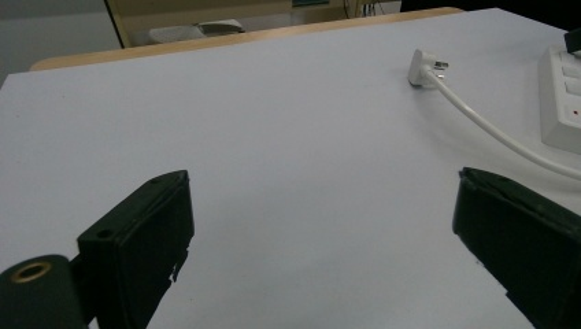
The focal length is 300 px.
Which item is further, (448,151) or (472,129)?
(472,129)

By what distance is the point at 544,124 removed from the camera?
27.7 cm

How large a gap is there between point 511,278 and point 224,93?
29.3 centimetres

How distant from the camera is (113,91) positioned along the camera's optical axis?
31.7 centimetres

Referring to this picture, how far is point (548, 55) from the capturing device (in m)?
0.362

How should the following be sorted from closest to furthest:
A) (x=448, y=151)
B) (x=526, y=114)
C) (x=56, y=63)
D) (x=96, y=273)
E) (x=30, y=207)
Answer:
(x=96, y=273), (x=30, y=207), (x=448, y=151), (x=526, y=114), (x=56, y=63)

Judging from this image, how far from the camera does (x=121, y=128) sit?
26.9 centimetres

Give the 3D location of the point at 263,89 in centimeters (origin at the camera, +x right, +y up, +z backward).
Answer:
(-2.8, 8.1, -32.6)

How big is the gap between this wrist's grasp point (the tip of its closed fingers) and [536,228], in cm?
6.5

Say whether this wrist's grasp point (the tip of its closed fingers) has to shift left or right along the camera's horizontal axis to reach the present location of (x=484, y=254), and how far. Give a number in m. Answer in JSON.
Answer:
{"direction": "right", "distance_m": 0.043}

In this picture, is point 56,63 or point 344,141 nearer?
point 344,141

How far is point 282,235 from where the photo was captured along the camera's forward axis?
0.622 feet

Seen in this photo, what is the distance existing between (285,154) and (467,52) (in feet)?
1.128

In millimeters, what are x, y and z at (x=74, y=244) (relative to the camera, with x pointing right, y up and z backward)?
(-132, -50, -181)

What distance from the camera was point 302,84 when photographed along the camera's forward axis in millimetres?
336

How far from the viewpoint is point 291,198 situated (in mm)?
212

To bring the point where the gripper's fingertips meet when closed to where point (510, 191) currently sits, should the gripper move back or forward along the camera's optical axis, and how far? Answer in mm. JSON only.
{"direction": "back", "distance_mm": 38}

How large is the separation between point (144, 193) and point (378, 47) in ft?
1.389

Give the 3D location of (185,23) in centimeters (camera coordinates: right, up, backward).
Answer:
(-46.1, 62.4, -131.6)

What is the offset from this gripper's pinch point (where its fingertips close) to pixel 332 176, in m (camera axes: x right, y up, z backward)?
(0.023, -0.003, -0.117)

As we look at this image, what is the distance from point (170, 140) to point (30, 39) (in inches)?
49.88

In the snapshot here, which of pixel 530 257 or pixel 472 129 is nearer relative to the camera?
pixel 530 257

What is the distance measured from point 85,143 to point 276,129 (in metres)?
0.164

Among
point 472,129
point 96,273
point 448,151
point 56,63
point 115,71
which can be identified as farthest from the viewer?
point 56,63

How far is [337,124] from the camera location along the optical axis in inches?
11.04

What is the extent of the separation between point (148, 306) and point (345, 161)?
0.642ft

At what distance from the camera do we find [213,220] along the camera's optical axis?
19.7 cm
